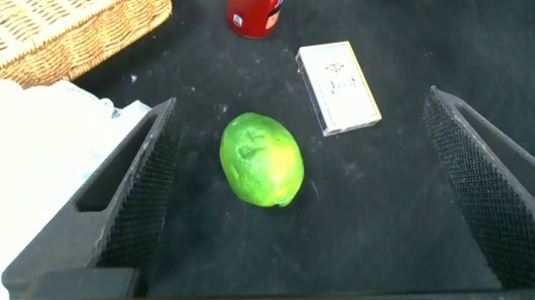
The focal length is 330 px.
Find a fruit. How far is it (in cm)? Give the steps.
Pixel: (261, 160)
Edge pixels: (243, 114), (280, 206)
Size in the image = √((280 - 243)² + (206 - 114)²) = 99 px
Physical size ≈ 7.9 cm
Depth = focal length × physical size / size in the image = 330 × 7.9 / 99 = 26.3 cm
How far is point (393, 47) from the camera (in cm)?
40.8
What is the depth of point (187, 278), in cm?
25.7
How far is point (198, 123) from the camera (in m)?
0.310
